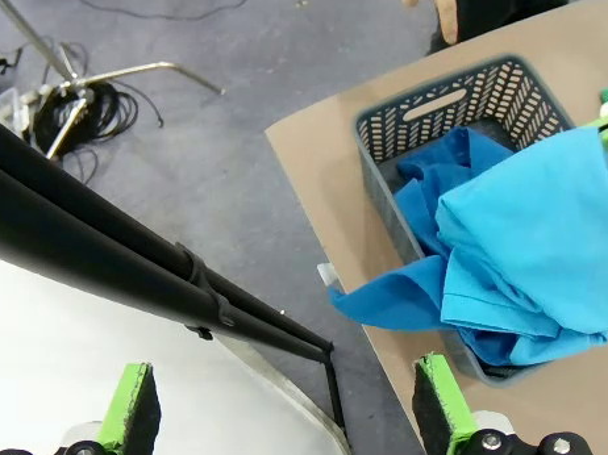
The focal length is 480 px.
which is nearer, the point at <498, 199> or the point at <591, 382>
point at <498, 199>

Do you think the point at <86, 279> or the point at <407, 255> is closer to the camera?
point at <86, 279>

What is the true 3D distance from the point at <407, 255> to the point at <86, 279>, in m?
0.371

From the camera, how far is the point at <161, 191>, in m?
1.621

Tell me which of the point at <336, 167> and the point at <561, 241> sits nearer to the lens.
point at <561, 241>

